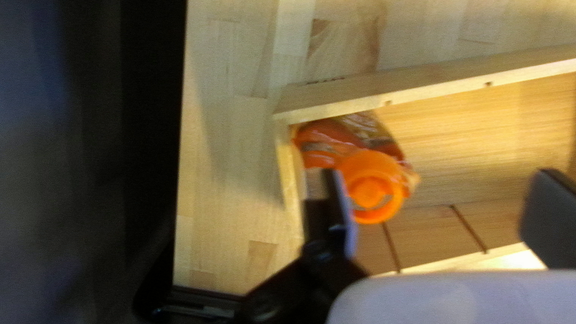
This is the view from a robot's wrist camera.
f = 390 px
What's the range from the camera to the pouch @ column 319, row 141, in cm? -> About 21.8 cm.
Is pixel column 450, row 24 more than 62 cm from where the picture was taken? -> No.
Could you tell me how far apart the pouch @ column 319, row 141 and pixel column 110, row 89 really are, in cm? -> About 37.5 cm.
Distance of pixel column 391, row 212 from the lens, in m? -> About 0.177 m.
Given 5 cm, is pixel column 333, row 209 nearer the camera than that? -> No.
